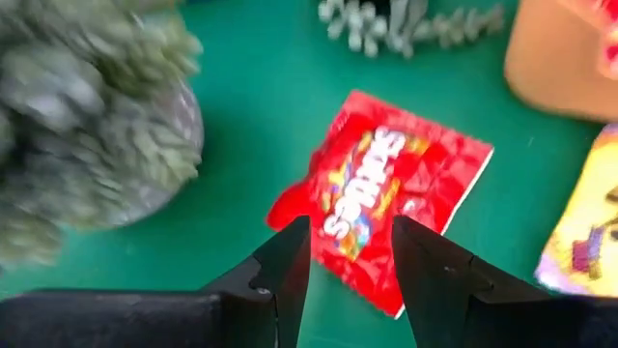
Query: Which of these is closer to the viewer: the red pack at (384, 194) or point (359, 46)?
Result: the red pack at (384, 194)
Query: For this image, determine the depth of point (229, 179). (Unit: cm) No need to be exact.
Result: about 16 cm
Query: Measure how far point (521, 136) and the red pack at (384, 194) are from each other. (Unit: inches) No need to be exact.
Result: about 3 in
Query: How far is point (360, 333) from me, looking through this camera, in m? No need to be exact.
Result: about 0.12 m
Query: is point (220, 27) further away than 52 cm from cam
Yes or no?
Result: no
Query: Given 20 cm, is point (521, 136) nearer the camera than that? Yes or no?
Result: yes
